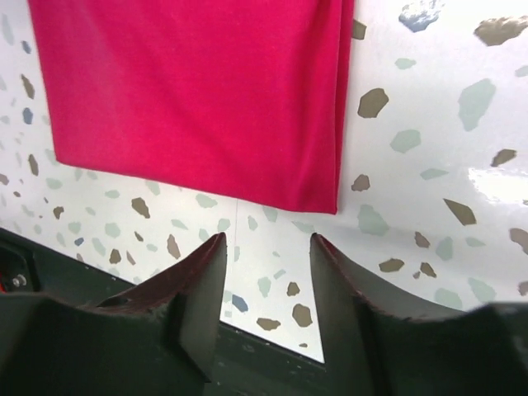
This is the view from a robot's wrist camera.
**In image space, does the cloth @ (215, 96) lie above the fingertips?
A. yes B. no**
A. yes

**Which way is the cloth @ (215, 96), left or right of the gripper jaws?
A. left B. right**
A. left

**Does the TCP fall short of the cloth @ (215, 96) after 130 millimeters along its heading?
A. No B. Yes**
A. No

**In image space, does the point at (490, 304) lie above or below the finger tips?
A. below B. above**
A. below

